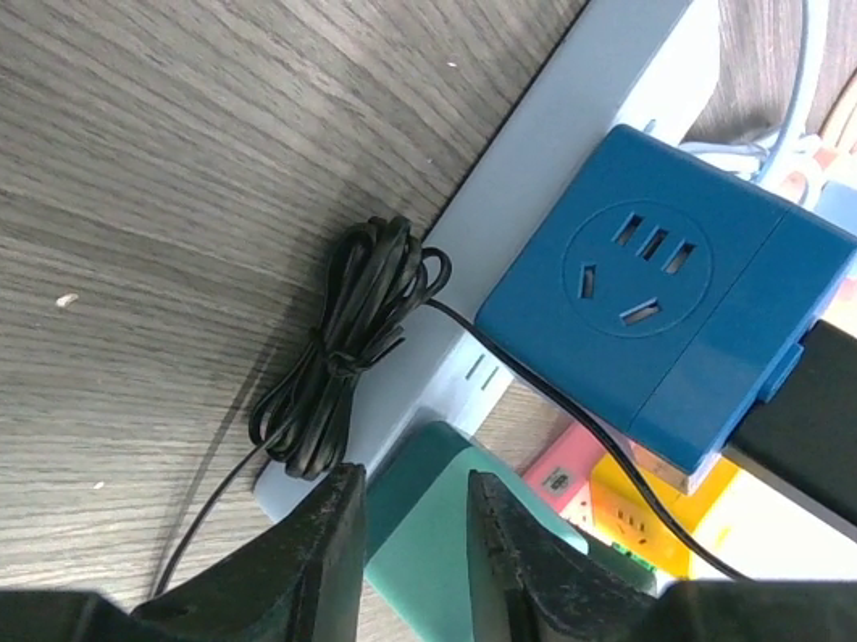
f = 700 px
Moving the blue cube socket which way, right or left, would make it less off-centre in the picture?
Left
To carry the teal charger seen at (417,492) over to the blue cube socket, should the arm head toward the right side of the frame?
Yes
